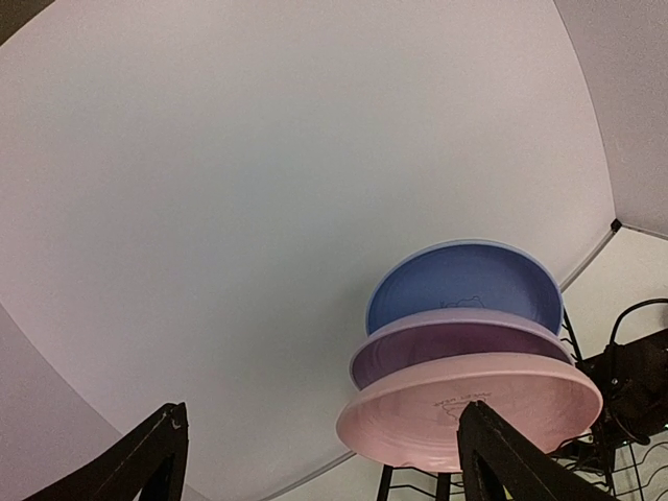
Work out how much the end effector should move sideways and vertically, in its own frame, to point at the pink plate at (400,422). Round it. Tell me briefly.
Go 0.06 m right and 0.14 m down.
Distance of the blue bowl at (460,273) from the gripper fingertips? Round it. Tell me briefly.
0.23 m in a straight line.
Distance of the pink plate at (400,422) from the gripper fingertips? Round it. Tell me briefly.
0.19 m in a straight line.
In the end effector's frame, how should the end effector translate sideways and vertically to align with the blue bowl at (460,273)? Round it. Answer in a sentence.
It's 0.12 m right and 0.06 m down in the gripper's frame.
